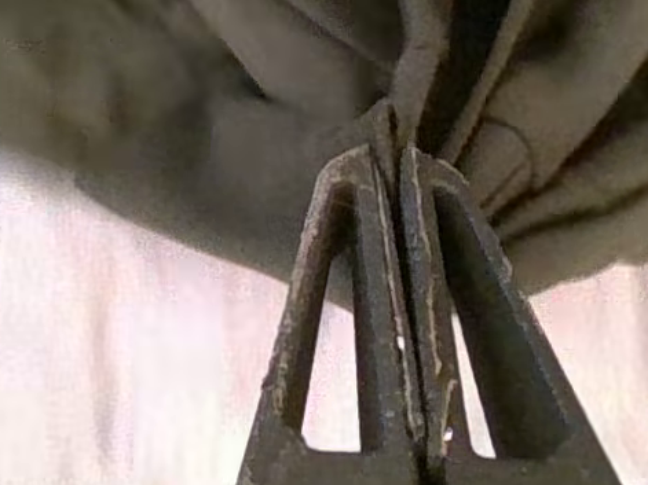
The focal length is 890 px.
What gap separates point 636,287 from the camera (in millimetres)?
313

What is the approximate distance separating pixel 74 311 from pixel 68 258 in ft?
0.062

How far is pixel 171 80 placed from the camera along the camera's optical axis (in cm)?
28.3

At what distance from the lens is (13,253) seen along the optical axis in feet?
1.011

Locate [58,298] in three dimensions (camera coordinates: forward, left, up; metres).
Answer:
(0.309, 0.093, -0.019)

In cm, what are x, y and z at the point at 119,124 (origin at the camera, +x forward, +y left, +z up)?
(28.1, 6.6, 3.8)

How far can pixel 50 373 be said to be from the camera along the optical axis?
0.315 metres

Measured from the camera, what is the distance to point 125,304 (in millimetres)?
312

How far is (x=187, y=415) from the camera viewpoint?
0.329 m

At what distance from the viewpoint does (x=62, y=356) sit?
1.035 ft

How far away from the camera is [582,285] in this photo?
0.311 m

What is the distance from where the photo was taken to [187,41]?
0.283 meters

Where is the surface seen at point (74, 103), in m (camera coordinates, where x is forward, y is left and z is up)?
(0.280, 0.080, 0.045)
